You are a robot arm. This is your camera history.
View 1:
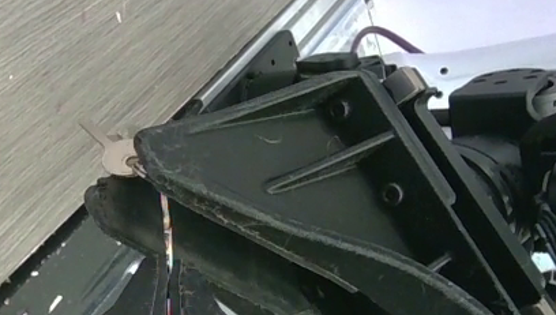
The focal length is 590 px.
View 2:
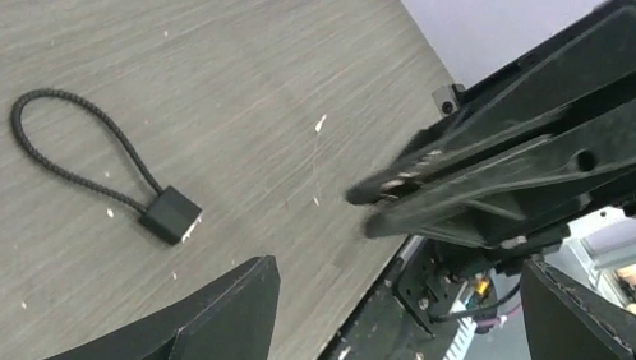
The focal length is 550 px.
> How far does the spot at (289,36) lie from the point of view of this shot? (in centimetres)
~59.8 centimeters.
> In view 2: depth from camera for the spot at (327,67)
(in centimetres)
~61.8 centimeters.
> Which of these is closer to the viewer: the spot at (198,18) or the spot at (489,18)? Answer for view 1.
The spot at (198,18).
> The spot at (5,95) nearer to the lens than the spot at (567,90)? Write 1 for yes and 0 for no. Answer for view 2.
0
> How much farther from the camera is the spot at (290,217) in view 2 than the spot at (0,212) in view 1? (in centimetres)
14.0 centimeters.
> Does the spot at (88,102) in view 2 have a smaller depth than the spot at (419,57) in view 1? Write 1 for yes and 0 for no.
1
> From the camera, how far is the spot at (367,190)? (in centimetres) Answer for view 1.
~17.7 centimeters.
